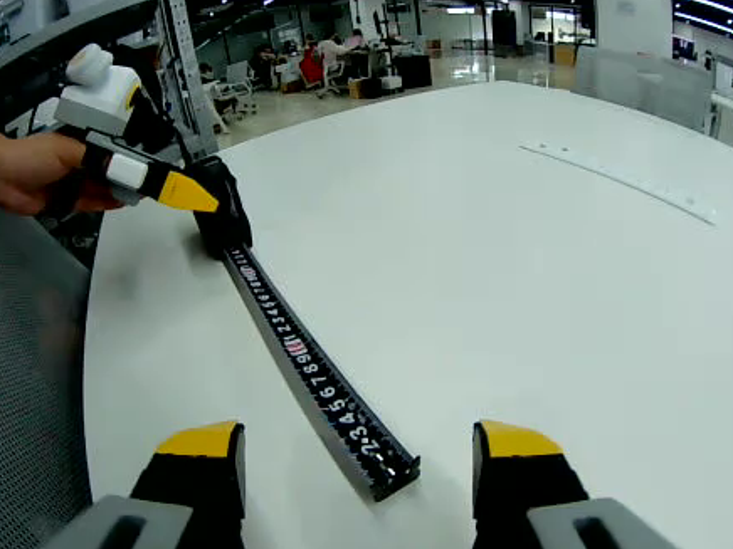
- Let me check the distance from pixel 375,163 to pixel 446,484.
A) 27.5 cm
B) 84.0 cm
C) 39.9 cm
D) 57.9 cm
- C
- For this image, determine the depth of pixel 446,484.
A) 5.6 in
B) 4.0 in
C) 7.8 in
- A
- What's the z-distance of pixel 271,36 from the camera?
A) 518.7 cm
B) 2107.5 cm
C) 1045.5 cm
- A
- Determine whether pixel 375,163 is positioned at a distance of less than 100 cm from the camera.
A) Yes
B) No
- A
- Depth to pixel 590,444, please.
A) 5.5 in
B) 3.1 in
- A
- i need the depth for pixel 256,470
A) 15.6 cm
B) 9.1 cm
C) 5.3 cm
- A
